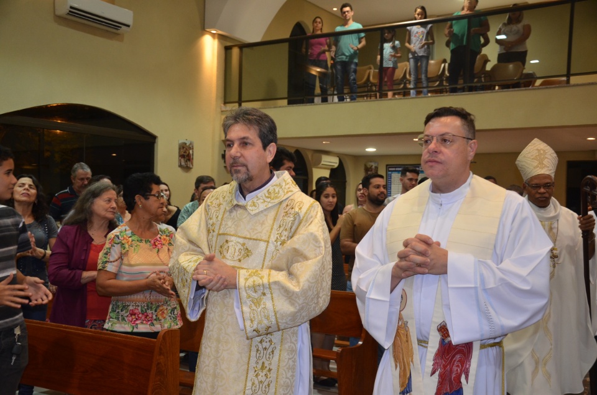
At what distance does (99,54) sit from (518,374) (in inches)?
275

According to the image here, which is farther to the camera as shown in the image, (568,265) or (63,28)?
(63,28)

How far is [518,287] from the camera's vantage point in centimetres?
216

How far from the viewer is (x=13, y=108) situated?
7.15 m

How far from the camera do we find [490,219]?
235 cm

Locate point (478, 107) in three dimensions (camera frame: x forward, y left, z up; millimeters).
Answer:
(8008, -2450, 1227)

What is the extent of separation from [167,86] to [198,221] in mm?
7420

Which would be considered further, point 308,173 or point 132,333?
point 308,173

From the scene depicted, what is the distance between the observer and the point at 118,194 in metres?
5.53

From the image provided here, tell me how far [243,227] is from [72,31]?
6.51 meters

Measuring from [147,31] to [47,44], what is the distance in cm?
187

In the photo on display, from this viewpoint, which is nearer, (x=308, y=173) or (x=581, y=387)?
(x=581, y=387)

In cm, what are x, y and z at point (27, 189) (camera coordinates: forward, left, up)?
(467, 215, 6)

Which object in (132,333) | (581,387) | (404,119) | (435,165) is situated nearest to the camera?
(435,165)

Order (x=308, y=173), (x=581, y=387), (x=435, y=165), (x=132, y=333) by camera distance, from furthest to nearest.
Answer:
(x=308, y=173), (x=581, y=387), (x=132, y=333), (x=435, y=165)

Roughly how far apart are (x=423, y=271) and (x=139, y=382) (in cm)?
127

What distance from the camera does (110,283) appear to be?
3094mm

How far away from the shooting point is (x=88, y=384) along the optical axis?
104 inches

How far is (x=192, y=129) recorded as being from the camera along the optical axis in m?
10.1

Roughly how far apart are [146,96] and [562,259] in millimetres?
6864

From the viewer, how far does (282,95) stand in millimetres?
9805

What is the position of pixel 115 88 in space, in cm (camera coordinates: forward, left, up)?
(861, 267, 159)

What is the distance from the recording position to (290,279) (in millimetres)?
2248
